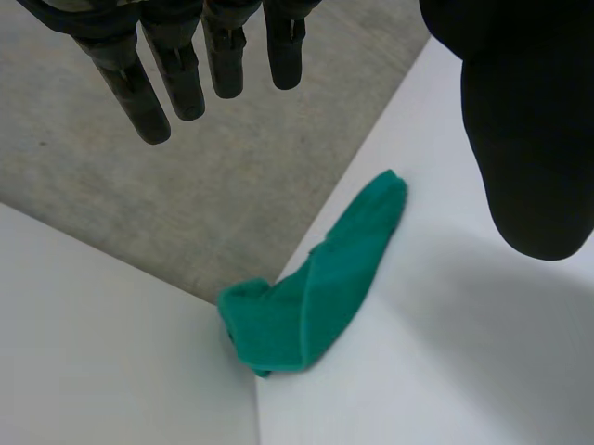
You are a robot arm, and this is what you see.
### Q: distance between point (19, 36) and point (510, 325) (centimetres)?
73.7cm.

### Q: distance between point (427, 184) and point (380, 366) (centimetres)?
20.0cm.

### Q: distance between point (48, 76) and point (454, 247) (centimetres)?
64.4cm.

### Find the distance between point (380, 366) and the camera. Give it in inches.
12.5in.

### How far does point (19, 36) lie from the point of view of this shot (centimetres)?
55.3cm.

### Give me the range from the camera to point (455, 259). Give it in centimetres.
29.9cm.

